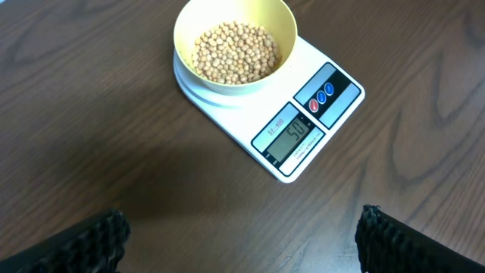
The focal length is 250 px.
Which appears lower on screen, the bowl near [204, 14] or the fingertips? The fingertips.
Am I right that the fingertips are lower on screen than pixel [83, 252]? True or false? False.
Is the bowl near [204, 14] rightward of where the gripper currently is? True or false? False.
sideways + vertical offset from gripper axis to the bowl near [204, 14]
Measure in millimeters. Left: 42mm; up: 75mm.
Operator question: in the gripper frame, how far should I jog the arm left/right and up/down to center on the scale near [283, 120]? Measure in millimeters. Right: 44mm; down: 31mm.
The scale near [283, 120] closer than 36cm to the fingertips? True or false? True.
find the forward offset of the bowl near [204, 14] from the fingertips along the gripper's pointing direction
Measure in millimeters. 225mm.
